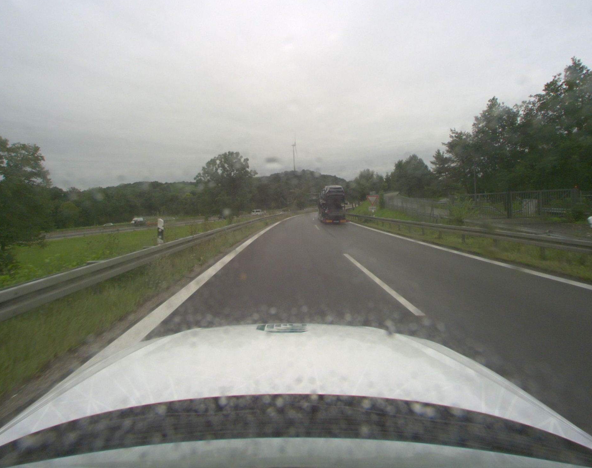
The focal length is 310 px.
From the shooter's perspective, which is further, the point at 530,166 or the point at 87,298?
the point at 530,166

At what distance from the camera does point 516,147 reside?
34616 millimetres

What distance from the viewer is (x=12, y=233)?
25867 millimetres

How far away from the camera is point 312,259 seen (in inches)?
369

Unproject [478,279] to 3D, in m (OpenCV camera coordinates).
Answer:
(3.83, 0.94, 6.90)

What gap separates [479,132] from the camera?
38.6 meters

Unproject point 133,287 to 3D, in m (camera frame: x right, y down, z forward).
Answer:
(-2.92, 0.93, 5.40)

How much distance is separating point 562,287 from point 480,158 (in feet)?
121

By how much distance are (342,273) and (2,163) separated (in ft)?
118

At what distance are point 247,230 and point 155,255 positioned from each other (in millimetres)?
11770

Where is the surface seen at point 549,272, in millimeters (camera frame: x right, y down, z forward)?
(5925, 870, 7758)

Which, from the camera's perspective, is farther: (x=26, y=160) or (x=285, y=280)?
(x=26, y=160)

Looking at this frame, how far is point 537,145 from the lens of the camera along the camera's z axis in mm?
36153

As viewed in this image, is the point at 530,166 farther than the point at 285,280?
Yes

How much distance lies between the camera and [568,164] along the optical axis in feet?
98.0

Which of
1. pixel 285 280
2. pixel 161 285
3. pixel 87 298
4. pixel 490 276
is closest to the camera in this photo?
pixel 87 298

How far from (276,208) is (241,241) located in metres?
25.5

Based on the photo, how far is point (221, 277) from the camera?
6.89 metres

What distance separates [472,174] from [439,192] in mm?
28168

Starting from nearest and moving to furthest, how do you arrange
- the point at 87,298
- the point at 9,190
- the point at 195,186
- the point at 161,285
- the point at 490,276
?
1. the point at 87,298
2. the point at 161,285
3. the point at 490,276
4. the point at 9,190
5. the point at 195,186

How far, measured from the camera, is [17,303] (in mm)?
3193

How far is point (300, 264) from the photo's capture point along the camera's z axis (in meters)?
8.57

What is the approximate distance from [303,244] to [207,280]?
7.18 meters
